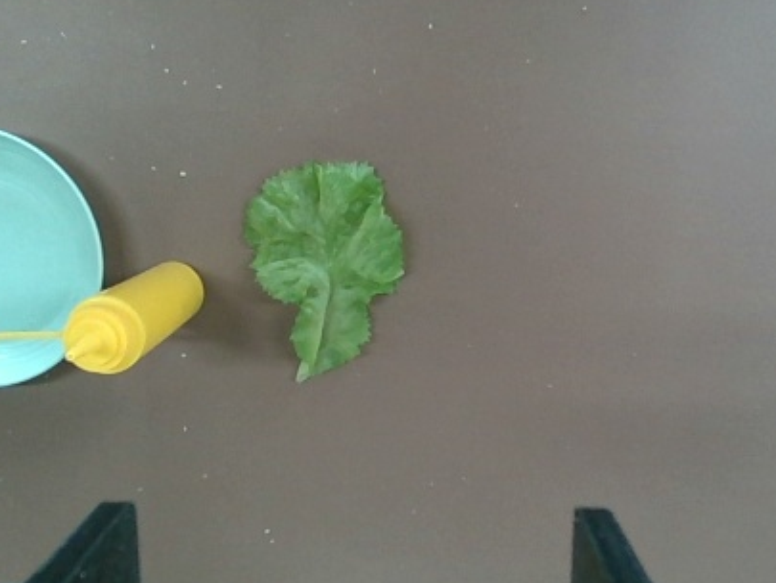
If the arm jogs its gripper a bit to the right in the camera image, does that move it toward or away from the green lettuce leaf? away from
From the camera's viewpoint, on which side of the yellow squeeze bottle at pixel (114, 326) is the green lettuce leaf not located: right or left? left
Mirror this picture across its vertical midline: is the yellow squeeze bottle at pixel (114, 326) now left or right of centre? right
